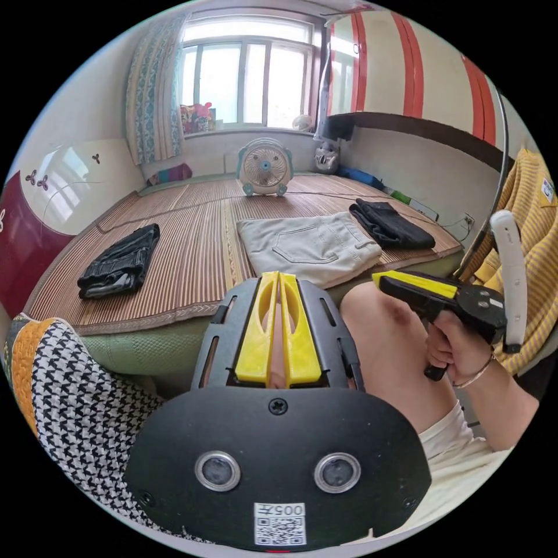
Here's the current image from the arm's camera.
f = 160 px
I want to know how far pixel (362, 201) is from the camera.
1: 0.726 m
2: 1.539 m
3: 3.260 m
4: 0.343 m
1
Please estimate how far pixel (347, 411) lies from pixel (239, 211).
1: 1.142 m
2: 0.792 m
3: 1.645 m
2
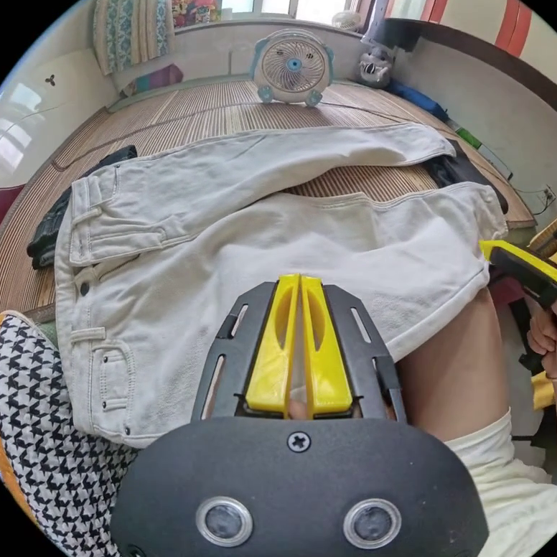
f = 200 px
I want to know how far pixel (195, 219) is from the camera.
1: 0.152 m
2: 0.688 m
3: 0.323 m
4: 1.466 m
3
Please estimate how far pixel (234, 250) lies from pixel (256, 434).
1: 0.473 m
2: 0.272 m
2
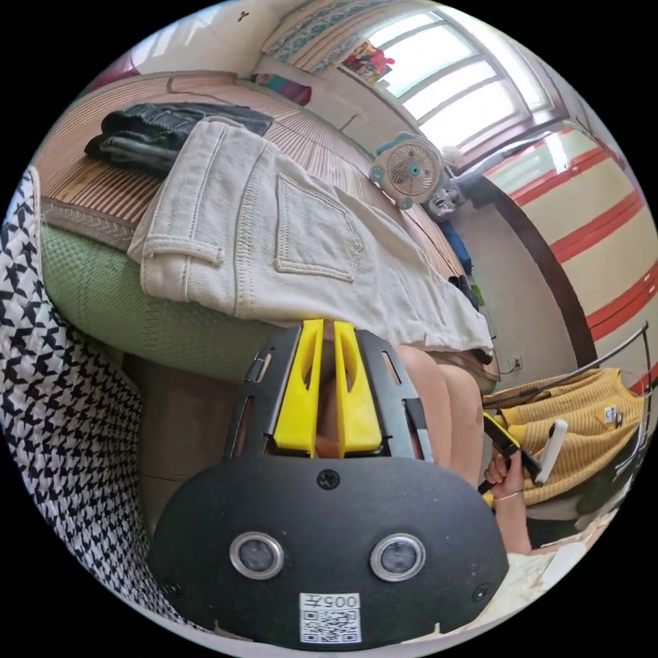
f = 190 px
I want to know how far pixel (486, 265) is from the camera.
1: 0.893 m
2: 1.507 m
2
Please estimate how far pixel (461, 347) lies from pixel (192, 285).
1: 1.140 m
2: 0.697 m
2
